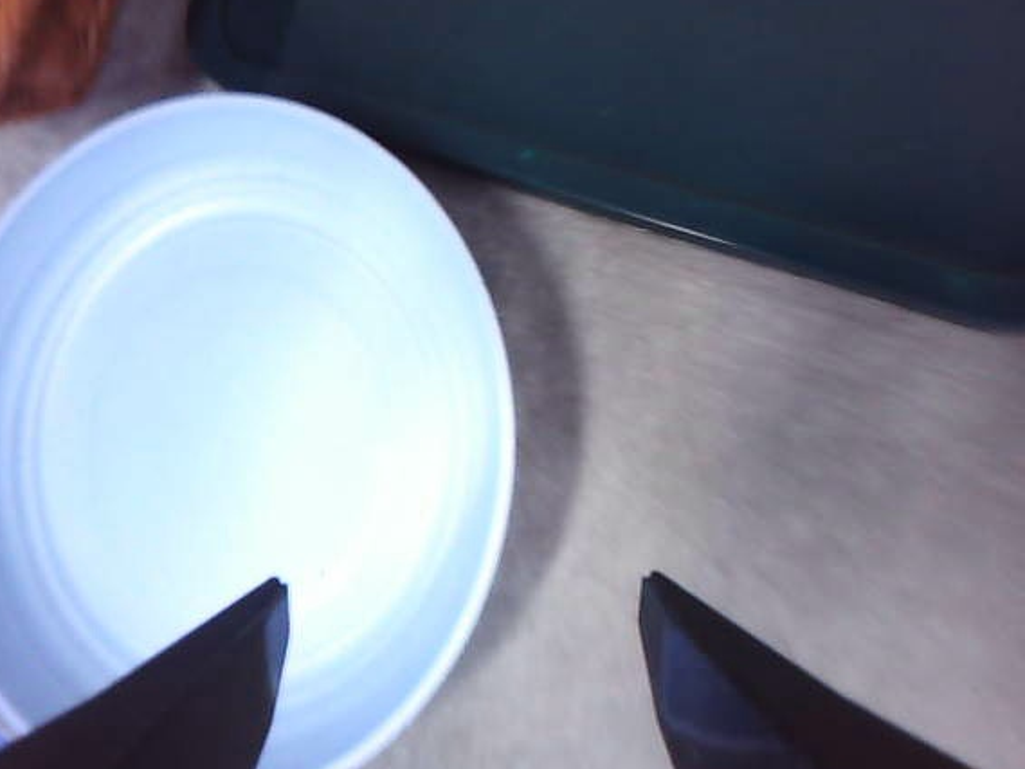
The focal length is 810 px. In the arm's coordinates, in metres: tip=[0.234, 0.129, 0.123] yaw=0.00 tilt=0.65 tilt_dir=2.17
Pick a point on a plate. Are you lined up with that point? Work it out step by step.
Plate: at (215, 429)
Spot straight below the gripper: (609, 575)
Error right in the image ≈ -0.123 m
Error up in the image ≈ 0.042 m
Image right, in the arm's axes = (cos(yaw), sin(yaw)) = (cos(0.00), sin(0.00)) = (1.000, 0.000)
Image up, in the arm's axes = (-sin(yaw), cos(yaw)) = (0.000, 1.000)
Move = error right × image right + error up × image up = -0.123 × (1.000, 0.000) + 0.042 × (0.000, 1.000) = (-0.123, 0.042) m
Target = tip + move = (0.234, 0.129) + (-0.123, 0.042) = (0.111, 0.171) m
Length of the move = √((-0.123)² + 0.042²) = 0.130 m
Lined up (within 0.02 m)? 0.130 ≥ 0.02, so no
